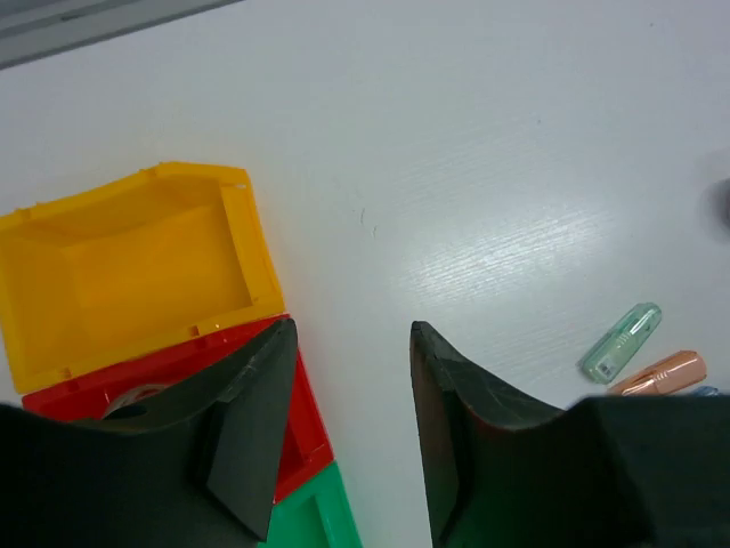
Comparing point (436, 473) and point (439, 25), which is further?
point (439, 25)

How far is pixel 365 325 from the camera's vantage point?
1.244ft

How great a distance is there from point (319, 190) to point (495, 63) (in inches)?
7.66

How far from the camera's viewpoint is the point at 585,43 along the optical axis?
1.310ft

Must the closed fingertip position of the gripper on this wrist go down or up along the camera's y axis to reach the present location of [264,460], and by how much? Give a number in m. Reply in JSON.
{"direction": "down", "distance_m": 0.027}

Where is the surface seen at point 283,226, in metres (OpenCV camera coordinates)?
(-0.072, -0.046, 0.381)

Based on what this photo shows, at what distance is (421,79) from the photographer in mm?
393

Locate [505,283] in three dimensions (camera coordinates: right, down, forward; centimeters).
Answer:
(11.9, 0.3, 38.5)

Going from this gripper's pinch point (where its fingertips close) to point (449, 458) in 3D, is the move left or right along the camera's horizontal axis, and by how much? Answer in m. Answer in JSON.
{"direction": "right", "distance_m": 0.020}

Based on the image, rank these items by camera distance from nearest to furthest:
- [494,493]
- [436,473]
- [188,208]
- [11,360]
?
[494,493] < [436,473] < [11,360] < [188,208]

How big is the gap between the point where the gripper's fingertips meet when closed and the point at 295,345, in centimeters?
2.0

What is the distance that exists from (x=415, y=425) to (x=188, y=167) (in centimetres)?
27.0

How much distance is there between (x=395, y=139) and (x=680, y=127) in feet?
0.85

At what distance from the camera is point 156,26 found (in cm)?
39.1

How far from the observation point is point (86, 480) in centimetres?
4.6

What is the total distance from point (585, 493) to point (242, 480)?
0.07 meters

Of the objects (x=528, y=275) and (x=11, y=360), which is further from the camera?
(x=528, y=275)

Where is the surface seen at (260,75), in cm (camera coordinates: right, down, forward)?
(-9.4, -17.9, 38.9)

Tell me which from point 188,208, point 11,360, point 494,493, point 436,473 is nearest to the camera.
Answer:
point 494,493

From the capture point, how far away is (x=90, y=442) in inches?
1.75

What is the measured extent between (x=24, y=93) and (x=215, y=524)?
1.500 feet

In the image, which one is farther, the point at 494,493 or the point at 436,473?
the point at 436,473

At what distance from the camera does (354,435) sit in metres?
0.37

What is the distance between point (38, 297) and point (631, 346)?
1.537ft

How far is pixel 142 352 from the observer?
0.964ft

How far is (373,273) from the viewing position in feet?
1.25

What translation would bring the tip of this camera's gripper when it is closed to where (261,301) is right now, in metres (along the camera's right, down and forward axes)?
(-0.073, 0.000, 0.180)
